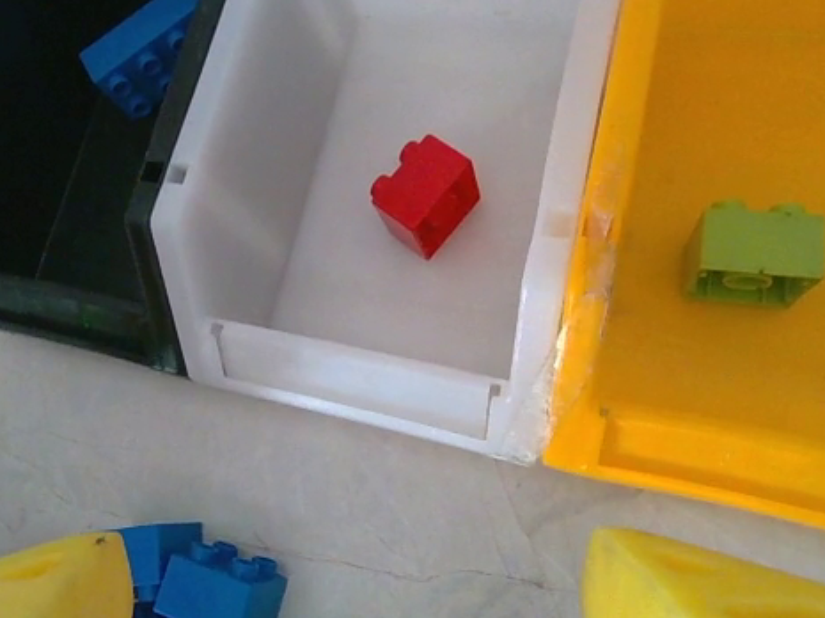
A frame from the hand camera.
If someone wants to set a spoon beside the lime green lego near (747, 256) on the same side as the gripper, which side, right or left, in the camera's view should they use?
left
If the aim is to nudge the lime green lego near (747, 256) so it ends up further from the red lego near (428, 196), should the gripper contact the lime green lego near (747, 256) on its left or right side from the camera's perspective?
left
